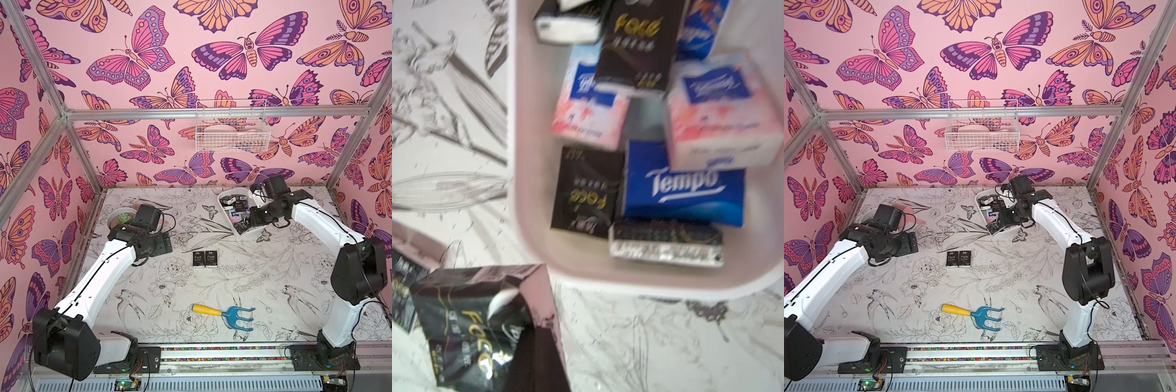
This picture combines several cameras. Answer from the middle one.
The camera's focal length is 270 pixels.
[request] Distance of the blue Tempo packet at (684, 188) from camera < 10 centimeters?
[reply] no
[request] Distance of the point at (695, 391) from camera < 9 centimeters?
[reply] no
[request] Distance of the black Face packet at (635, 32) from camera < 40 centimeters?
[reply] yes
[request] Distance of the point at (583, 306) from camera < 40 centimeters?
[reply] yes
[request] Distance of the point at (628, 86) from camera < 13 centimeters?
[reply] no
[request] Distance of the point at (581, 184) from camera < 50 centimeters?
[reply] yes
